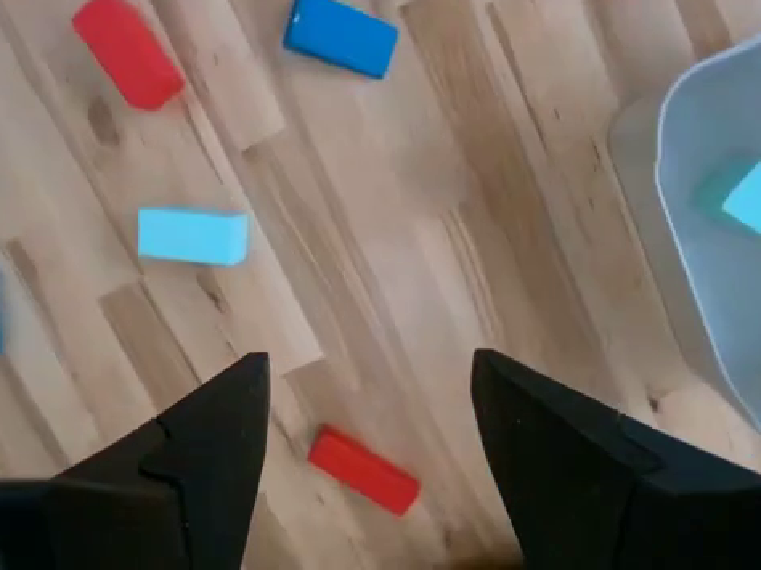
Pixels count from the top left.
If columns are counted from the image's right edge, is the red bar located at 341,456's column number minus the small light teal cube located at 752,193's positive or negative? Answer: positive
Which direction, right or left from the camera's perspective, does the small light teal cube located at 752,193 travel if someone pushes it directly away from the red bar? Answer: right
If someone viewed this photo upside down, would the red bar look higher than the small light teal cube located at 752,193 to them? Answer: yes
